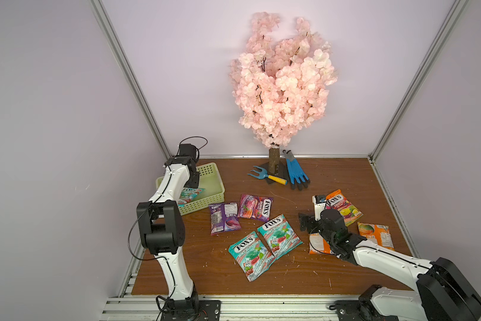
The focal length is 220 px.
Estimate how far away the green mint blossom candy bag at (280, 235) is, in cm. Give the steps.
Real span ≈ 14.5 cm
Edges: (271, 220), (288, 250)
Span in pixels = √((288 − 271)² + (250 − 220)²) = 34 px
Distance from the camera = focal length × real span ÷ span in pixels = 220 × 14.5 ÷ 34 = 93.8 cm
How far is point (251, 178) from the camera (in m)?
1.15
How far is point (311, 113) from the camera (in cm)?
79.2
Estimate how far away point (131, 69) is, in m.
0.89
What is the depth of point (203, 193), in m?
1.07
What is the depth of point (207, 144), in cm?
92.0
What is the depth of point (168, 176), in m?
0.63
